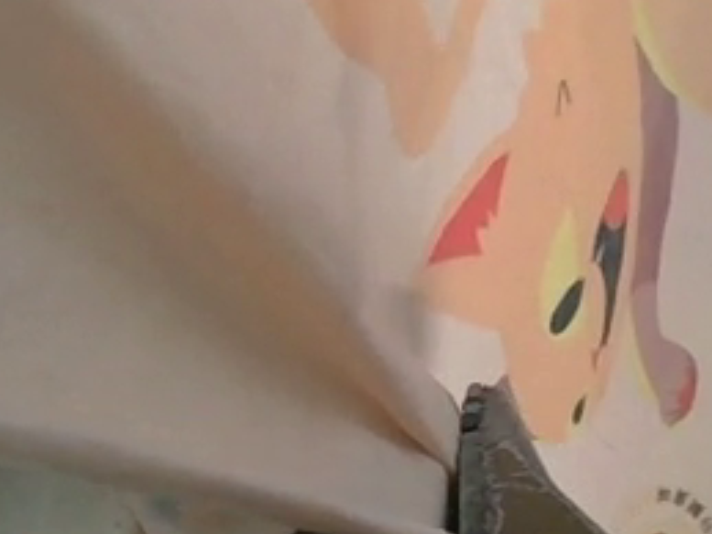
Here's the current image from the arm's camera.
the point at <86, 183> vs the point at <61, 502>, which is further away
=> Between the point at <86, 183> and the point at <61, 502>, the greater distance from the camera belongs to the point at <61, 502>.
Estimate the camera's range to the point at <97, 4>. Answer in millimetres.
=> The z-distance from the camera to the point at <97, 4> is 110 millimeters.
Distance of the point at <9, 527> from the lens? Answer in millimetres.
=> In camera coordinates, the point at <9, 527> has a depth of 129 millimeters.
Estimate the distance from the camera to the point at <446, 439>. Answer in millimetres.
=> The point at <446, 439> has a depth from the camera of 122 millimeters.
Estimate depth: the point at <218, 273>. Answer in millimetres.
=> The range from the camera to the point at <218, 273> is 117 millimeters.
